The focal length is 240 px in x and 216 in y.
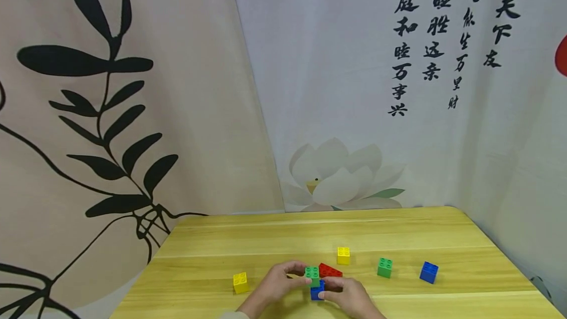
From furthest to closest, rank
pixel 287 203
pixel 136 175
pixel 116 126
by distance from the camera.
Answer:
1. pixel 287 203
2. pixel 136 175
3. pixel 116 126

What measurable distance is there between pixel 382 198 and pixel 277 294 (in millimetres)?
507

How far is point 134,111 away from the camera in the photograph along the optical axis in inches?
25.66

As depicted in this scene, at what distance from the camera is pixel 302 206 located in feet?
2.76

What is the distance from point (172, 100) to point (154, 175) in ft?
0.87

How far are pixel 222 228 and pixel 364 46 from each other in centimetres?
72.3

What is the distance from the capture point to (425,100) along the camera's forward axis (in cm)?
61.0

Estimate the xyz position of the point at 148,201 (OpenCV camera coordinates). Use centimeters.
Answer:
(-38.8, 13.6, 72.1)

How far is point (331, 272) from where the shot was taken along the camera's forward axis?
1.938ft

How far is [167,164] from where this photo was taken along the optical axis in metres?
0.76

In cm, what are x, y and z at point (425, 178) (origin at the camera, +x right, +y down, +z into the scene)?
(46.1, 6.7, 74.4)

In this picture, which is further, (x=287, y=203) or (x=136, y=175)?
(x=287, y=203)

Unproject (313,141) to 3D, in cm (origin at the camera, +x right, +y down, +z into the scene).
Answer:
(9.1, -5.8, 70.0)

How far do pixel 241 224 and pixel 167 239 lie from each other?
9.21 inches

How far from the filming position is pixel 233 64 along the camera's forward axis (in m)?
0.57

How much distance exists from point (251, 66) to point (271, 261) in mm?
574

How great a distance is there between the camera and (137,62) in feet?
1.95

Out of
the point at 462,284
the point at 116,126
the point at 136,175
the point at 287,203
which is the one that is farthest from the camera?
the point at 287,203

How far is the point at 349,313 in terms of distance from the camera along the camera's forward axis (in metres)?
0.46

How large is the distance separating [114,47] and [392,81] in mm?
667

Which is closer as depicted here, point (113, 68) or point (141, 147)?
point (113, 68)

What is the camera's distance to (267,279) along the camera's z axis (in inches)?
19.70

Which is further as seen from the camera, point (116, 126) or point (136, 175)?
point (136, 175)
